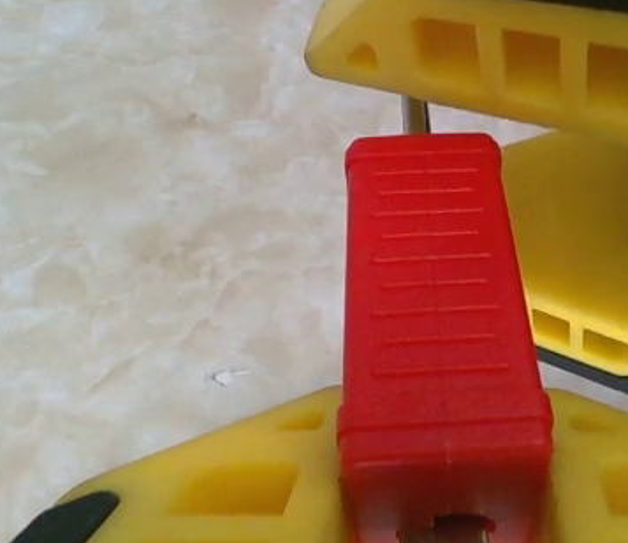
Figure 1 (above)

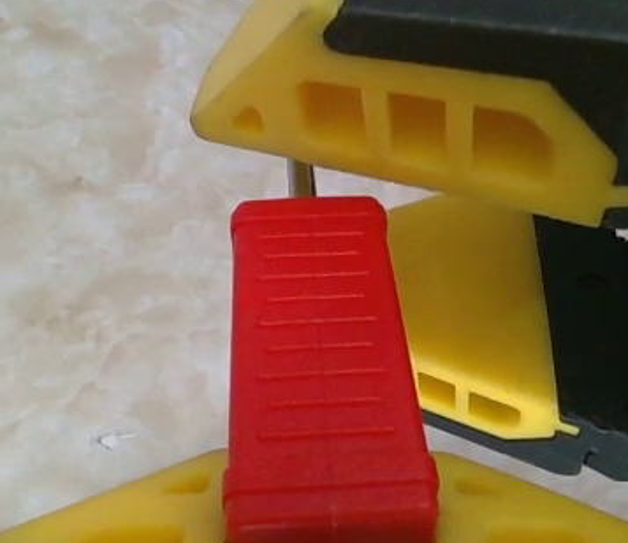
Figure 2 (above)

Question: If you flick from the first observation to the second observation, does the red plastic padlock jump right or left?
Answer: left

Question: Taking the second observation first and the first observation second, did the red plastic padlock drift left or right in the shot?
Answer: right

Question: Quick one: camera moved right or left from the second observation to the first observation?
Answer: left

